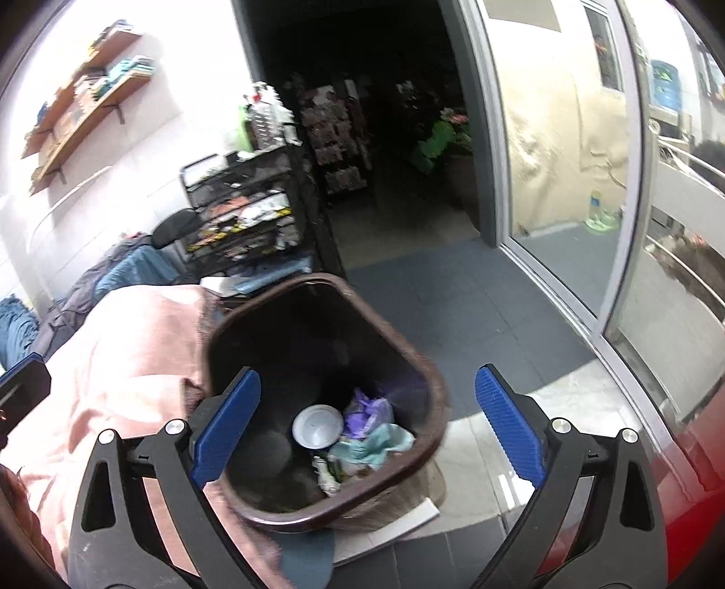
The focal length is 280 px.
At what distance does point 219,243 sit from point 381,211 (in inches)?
76.67

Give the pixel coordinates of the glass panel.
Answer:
(567, 181)

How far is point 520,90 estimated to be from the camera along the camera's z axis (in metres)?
0.94

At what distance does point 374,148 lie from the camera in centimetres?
323.0

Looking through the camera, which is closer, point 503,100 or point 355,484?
point 355,484

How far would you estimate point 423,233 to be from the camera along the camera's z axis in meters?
1.88

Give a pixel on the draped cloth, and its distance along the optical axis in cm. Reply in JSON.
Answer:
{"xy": [136, 363], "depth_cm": 22.6}

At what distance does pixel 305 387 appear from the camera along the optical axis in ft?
1.54

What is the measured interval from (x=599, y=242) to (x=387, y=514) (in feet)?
5.69

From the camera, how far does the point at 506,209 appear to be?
51.34 inches

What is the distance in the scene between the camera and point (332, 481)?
0.39m

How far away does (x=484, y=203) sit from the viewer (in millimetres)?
1404

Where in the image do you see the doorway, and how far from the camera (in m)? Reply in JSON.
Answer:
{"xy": [385, 136], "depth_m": 3.173}

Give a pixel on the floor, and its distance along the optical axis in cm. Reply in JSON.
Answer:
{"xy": [476, 307], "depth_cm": 116.0}

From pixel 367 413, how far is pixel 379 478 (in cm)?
27.5

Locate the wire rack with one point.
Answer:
(254, 217)

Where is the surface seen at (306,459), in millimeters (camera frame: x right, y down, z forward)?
(-112, 303, 436)

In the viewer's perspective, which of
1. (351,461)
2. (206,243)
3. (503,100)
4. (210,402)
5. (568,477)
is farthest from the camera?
(503,100)

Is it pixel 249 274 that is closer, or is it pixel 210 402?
pixel 210 402

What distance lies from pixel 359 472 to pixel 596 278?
1322 millimetres

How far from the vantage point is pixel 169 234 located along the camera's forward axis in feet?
3.53

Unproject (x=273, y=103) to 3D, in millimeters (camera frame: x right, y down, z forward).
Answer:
(-282, -570, 662)

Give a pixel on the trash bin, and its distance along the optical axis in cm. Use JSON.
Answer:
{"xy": [434, 384], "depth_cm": 20.4}
